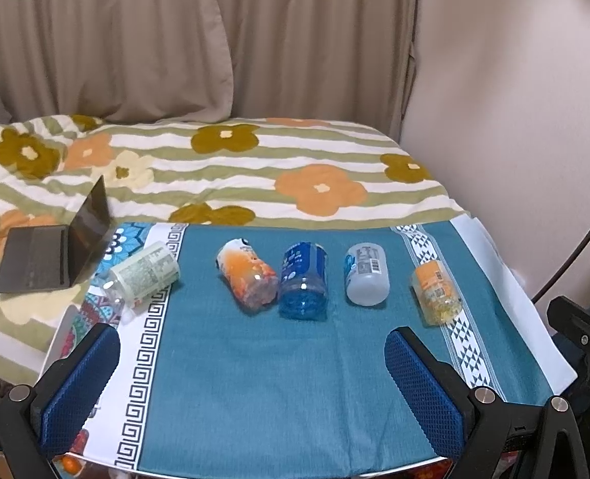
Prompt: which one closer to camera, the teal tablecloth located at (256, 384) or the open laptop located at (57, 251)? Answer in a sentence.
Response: The closer one is the teal tablecloth.

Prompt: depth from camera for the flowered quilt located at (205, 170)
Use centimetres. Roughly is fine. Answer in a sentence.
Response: It's about 101 cm away.

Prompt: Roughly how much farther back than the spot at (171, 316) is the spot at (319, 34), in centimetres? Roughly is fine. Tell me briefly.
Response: by 90 cm

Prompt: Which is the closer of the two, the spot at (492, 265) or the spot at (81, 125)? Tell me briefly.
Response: Going with the spot at (492, 265).

